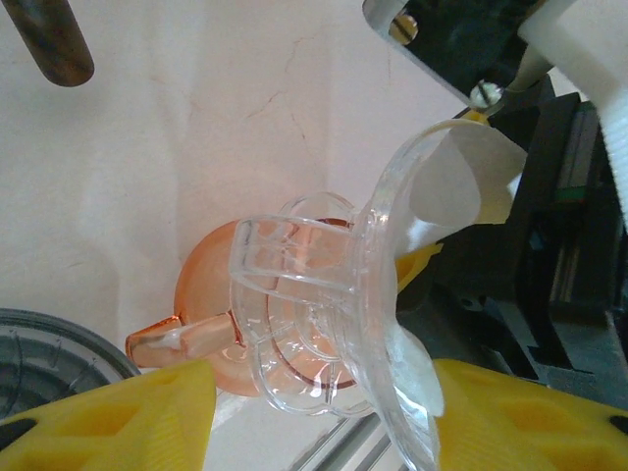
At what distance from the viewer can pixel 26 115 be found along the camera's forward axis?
192mm

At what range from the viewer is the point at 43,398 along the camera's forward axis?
0.170m

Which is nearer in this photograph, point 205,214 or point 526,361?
point 526,361

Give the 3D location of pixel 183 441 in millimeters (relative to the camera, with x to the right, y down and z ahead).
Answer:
(-26, 41, 75)

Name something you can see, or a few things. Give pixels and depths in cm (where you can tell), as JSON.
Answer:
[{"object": "dripper", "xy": [324, 324]}, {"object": "desk", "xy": [196, 147], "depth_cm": 24.0}, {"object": "coffee filter", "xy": [461, 182]}]

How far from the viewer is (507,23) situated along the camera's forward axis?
71 millimetres

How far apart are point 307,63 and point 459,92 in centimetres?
24.7

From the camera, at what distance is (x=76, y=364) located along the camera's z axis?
7.07 inches

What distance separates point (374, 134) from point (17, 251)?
0.264m

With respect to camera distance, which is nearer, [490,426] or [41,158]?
[490,426]

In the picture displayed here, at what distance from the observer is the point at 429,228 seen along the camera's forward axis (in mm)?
102

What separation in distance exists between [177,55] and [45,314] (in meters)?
0.169

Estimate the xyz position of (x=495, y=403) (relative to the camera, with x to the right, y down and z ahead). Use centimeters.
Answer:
(3.2, 3.0, 6.9)

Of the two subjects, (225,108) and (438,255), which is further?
(225,108)

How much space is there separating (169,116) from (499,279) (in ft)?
0.702

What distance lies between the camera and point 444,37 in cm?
7.6

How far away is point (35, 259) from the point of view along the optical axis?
184 mm

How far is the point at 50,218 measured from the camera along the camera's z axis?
190 millimetres
